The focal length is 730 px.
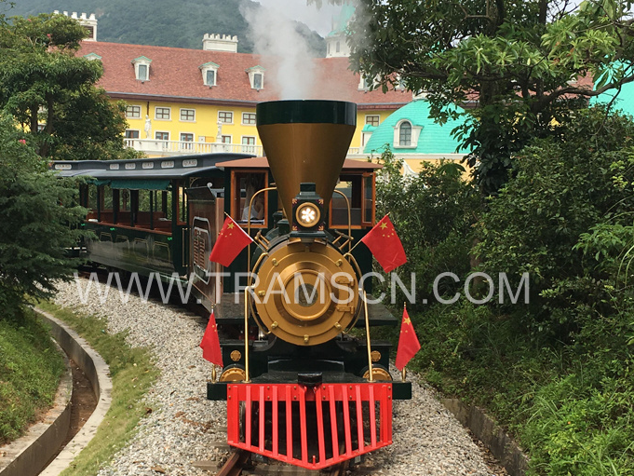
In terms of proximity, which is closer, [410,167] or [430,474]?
[430,474]

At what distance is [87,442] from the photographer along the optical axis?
28.3 feet

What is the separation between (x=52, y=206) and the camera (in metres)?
11.6

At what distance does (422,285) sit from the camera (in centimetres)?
1284

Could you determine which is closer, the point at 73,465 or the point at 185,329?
the point at 73,465

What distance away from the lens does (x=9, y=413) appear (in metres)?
8.52

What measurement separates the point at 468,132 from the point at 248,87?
1441 inches

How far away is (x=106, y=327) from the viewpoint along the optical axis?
45.1ft

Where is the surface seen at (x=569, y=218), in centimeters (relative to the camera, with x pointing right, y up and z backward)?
(273, 21, -812)

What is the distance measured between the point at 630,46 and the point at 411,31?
3.49 m

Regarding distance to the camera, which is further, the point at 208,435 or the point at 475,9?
the point at 475,9

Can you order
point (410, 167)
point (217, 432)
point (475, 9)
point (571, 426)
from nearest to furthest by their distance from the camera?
1. point (571, 426)
2. point (217, 432)
3. point (475, 9)
4. point (410, 167)

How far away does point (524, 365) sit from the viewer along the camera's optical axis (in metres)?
8.37

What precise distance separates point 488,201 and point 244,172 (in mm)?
3876

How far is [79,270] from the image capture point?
66.1 ft

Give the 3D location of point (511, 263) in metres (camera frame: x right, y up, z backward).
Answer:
(2.18, -0.29, -8.34)

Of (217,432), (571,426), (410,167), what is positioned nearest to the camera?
(571,426)

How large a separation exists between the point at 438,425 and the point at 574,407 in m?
1.79

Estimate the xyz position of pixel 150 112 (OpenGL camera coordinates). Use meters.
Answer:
(-10.20, 7.68, -44.15)

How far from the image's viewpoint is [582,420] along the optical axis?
6.35 m

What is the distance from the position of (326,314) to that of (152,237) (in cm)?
893

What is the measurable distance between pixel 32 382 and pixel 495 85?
812 cm

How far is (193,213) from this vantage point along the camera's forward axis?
12.3 metres
